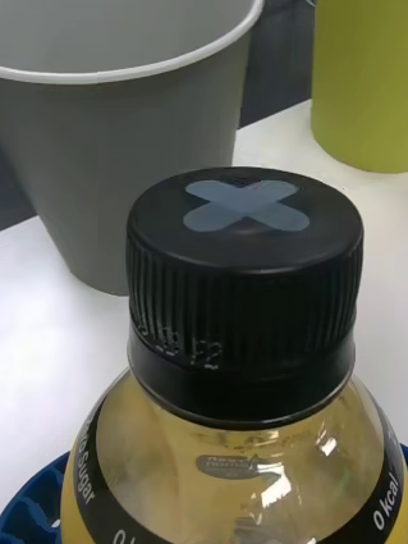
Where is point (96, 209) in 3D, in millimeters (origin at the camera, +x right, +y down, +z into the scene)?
(-73, -43, 348)

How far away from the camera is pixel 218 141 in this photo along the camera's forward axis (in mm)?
343

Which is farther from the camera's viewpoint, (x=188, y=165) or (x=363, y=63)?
(x=363, y=63)

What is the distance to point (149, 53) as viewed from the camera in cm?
44.3

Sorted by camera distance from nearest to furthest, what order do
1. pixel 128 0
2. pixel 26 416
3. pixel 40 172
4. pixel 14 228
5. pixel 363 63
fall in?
pixel 40 172
pixel 26 416
pixel 128 0
pixel 363 63
pixel 14 228

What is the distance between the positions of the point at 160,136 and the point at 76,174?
6.0 cm

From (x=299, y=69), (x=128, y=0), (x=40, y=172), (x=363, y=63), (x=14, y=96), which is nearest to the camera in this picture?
(x=14, y=96)

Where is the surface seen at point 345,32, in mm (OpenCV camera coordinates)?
(127, -215, 442)

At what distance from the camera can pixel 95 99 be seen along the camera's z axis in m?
0.264

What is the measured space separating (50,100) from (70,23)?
18.7 centimetres

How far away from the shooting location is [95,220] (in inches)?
14.21

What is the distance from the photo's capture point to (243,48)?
0.994 ft

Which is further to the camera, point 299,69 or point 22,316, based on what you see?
point 299,69

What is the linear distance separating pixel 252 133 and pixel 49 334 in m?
0.325

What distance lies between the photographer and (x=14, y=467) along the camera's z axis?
363 millimetres

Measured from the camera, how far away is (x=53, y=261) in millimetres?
478

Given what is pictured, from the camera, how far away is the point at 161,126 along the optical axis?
294 mm

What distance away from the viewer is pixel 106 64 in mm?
452

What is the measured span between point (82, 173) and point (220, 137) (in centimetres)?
9.6

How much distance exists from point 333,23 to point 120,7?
189 millimetres

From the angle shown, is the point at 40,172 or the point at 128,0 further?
the point at 128,0

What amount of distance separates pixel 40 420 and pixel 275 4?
235.7cm

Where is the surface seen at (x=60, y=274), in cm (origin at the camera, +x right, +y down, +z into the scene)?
(-13.0, 0.2, 46.8)
